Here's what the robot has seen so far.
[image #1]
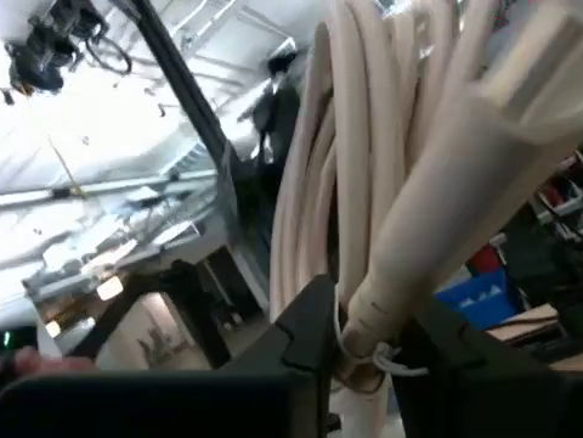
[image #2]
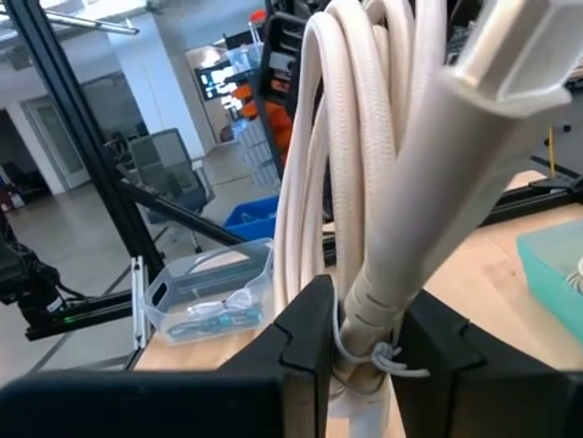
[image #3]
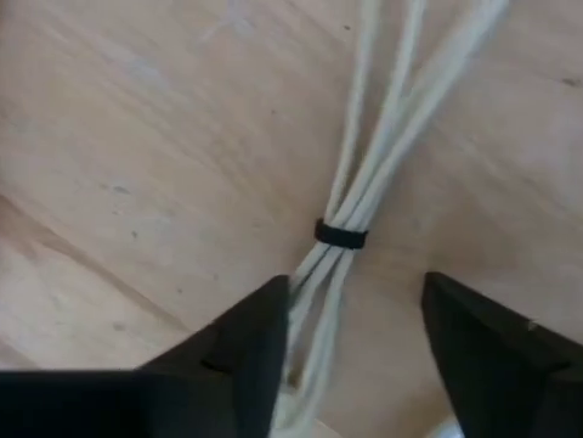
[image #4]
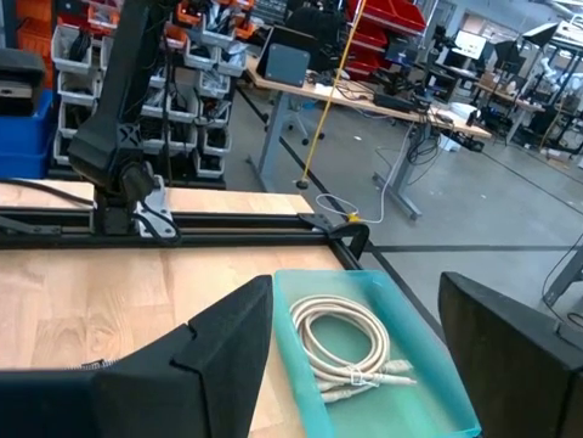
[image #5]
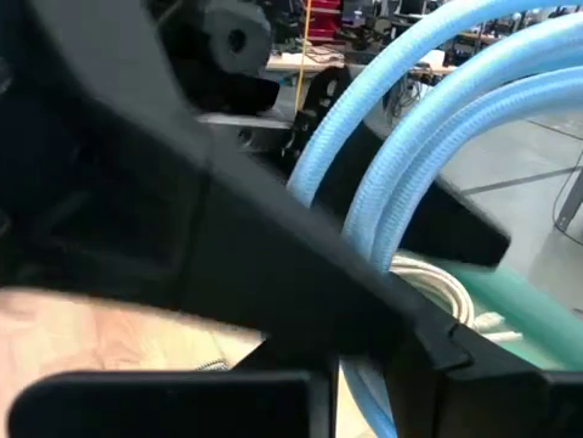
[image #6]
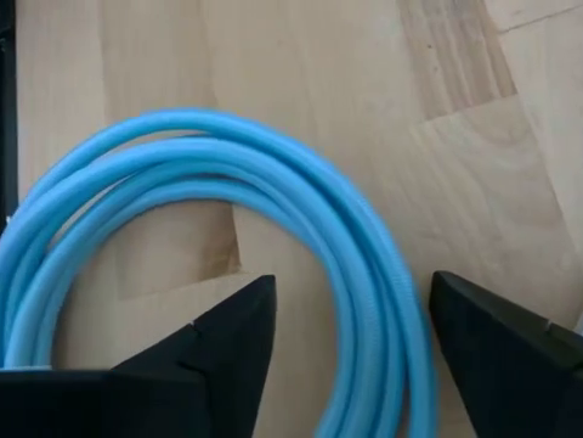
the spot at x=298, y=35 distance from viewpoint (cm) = 10.8
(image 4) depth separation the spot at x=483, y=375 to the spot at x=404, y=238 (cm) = 263.7
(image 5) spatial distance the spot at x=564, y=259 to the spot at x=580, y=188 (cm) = 50.2
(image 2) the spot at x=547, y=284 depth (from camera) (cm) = 40.2
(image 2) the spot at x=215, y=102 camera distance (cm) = 516.7
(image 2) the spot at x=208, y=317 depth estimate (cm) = 57.7
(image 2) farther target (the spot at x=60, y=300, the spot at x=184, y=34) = spot at x=184, y=34
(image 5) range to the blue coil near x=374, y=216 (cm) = 7.6
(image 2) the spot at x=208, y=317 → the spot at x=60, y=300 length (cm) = 37.1
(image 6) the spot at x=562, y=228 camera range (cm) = 8.8
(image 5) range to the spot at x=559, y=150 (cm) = 385.7
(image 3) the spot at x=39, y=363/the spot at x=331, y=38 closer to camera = spot at x=331, y=38
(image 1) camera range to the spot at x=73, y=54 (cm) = 274.9
